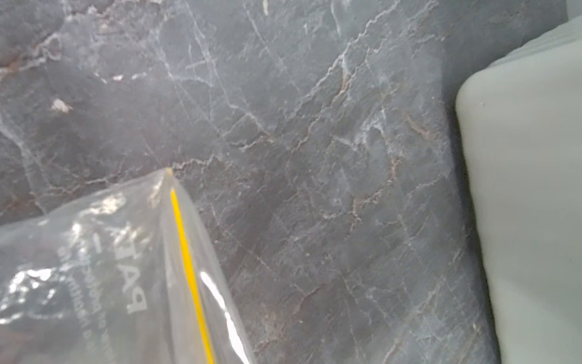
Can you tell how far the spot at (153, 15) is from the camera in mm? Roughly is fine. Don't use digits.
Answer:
one hundred thirty-five millimetres
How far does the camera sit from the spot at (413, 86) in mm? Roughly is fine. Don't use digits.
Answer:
two hundred thirty millimetres
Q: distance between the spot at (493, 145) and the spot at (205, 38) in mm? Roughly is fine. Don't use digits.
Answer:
one hundred fifty-five millimetres
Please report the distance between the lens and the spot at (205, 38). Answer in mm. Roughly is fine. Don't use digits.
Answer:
one hundred forty-nine millimetres
